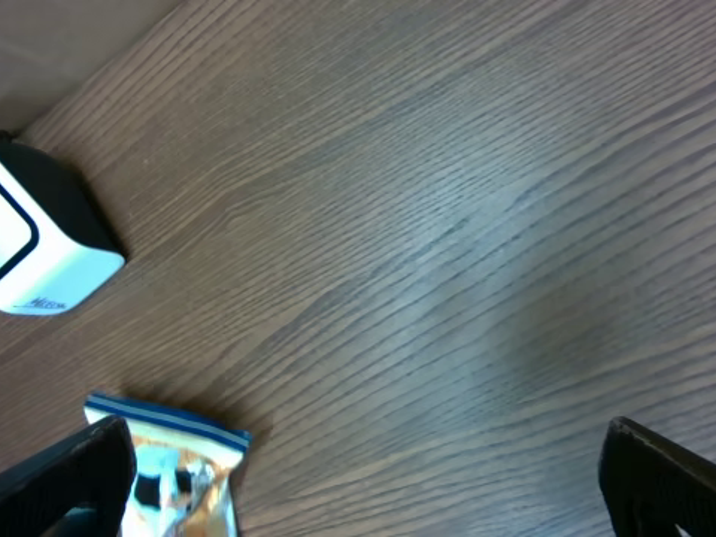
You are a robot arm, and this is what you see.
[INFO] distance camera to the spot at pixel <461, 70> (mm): 310
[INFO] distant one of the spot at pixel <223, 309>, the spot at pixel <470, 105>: spot at pixel <223, 309>
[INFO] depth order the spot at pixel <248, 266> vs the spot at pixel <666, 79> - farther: spot at pixel <248, 266>
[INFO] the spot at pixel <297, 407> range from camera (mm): 349
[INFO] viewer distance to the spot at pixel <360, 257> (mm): 333
